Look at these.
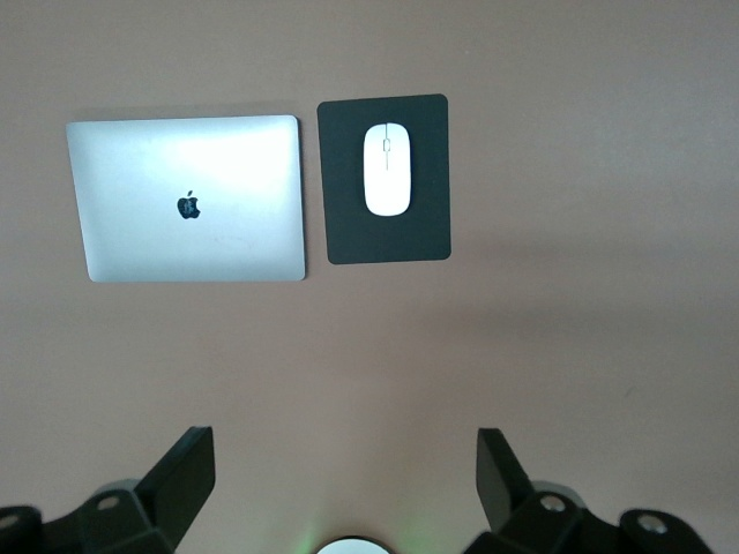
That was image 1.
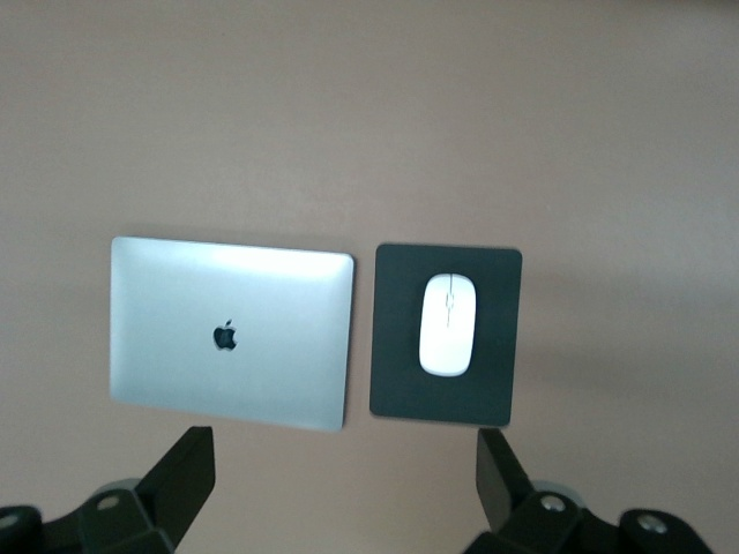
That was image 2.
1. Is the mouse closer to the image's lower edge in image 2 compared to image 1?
yes
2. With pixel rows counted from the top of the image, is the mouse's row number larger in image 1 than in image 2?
no
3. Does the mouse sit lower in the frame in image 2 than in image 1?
yes
